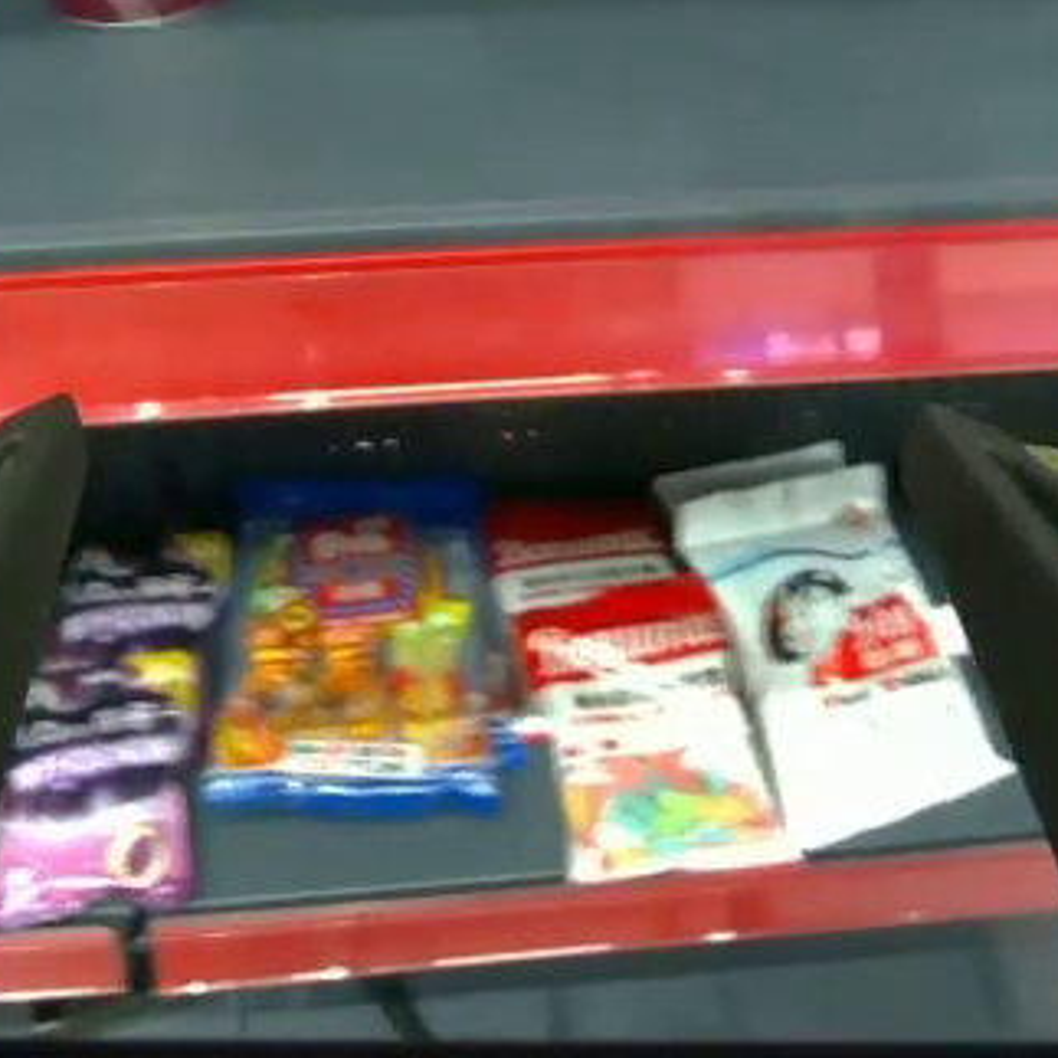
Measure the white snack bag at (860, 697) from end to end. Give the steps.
Real span ≈ 21.3 cm
Opposite edges: (776, 482), (907, 814)
Span in pixels = √((907 − 776)² + (814 − 482)²) = 357 px
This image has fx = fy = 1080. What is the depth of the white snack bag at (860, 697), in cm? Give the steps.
Depth = focal length × real span ÷ span in pixels = 1080 × 21.3 ÷ 357 = 64.4 cm
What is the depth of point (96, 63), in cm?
36.2
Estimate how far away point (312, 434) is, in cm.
73.0
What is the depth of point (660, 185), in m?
0.293
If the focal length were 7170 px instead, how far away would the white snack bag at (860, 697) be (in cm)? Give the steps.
Depth = focal length × real span ÷ span in pixels = 7170 × 21.3 ÷ 357 = 427.8 cm
